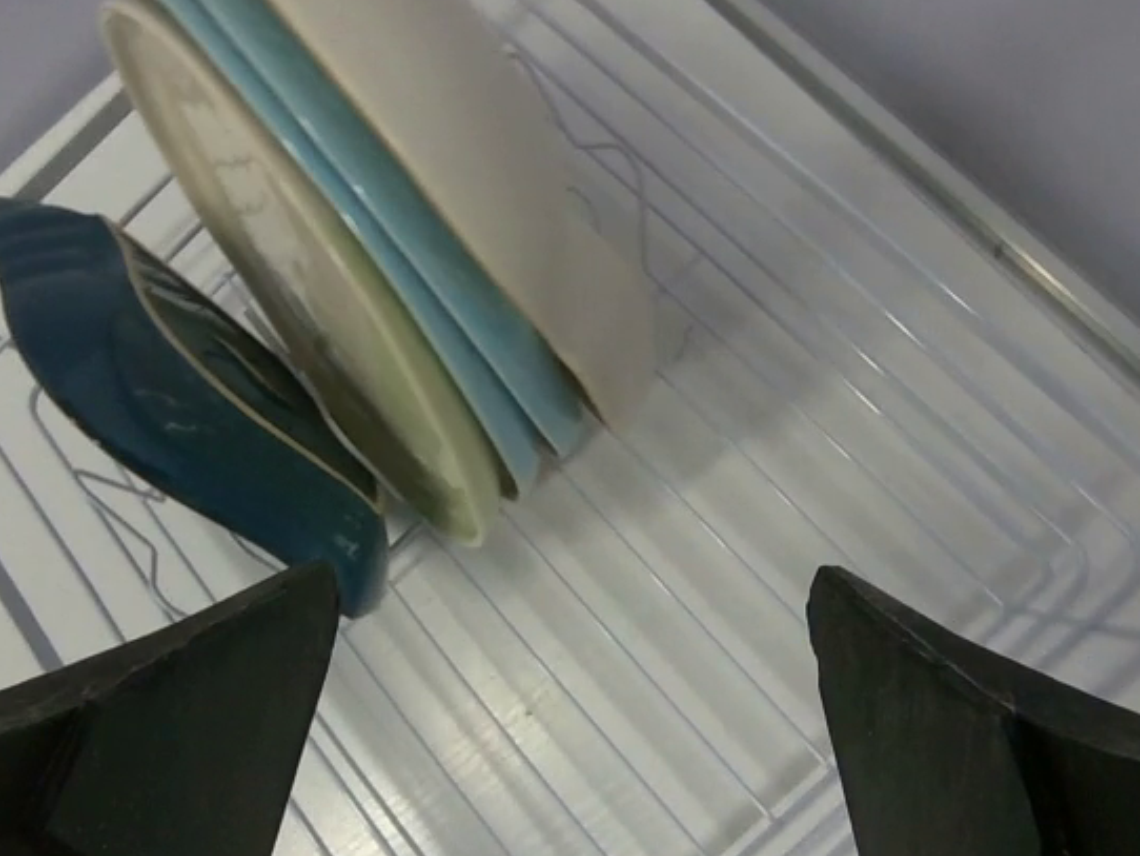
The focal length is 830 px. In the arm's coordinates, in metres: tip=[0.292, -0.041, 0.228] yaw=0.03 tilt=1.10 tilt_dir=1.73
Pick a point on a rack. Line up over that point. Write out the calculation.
Rack: pixel (571, 787)
Going straight down, the gripper lands at: (719, 627)
Error right in the picture: about -0.065 m
Error up in the picture: about -0.067 m
Picture right, in the arm's axes = (cos(yaw), sin(yaw)) = (cos(0.03), sin(0.03)) = (1.000, 0.030)
Picture up, in the arm's axes = (-sin(yaw), cos(yaw)) = (-0.030, 1.000)
Move = error right * picture right + error up * picture up = -0.065 * (1.000, 0.030) + (-0.067) * (-0.030, 1.000) = (-0.063, -0.069) m
Goal = tip + move = (0.292, -0.041) + (-0.063, -0.069) = (0.229, -0.110) m
Length of the move = sqrt((-0.063)^2 + (-0.069)^2) = 0.093 m
Lined up before the move (within 0.02 m)? 0.093 >= 0.02, so no
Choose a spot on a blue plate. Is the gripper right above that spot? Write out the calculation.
Blue plate: pixel (135, 356)
Going straight down, the gripper lands at: (719, 627)
Error right in the picture: about -0.170 m
Error up in the picture: about 0.083 m
Picture right, in the arm's axes = (cos(yaw), sin(yaw)) = (cos(0.03), sin(0.03)) = (1.000, 0.030)
Picture up, in the arm's axes = (-sin(yaw), cos(yaw)) = (-0.030, 1.000)
Move = error right * picture right + error up * picture up = -0.170 * (1.000, 0.030) + 0.083 * (-0.030, 1.000) = (-0.172, 0.078) m
Goal = tip + move = (0.292, -0.041) + (-0.172, 0.078) = (0.120, 0.037) m
Length of the move = sqrt((-0.172)^2 + 0.078^2) = 0.189 m
Lined up (within 0.02 m)? 0.189 >= 0.02, so no
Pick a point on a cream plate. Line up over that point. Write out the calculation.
Cream plate: pixel (215, 156)
Going straight down, the gripper lands at: (719, 627)
Error right in the picture: about -0.162 m
Error up in the picture: about 0.166 m
Picture right, in the arm's axes = (cos(yaw), sin(yaw)) = (cos(0.03), sin(0.03)) = (1.000, 0.030)
Picture up, in the arm's axes = (-sin(yaw), cos(yaw)) = (-0.030, 1.000)
Move = error right * picture right + error up * picture up = -0.162 * (1.000, 0.030) + 0.166 * (-0.030, 1.000) = (-0.167, 0.161) m
Goal = tip + move = (0.292, -0.041) + (-0.167, 0.161) = (0.125, 0.120) m
Length of the move = sqrt((-0.167)^2 + 0.161^2) = 0.232 m
Lined up before the move (within 0.02 m)? 0.232 >= 0.02, so no
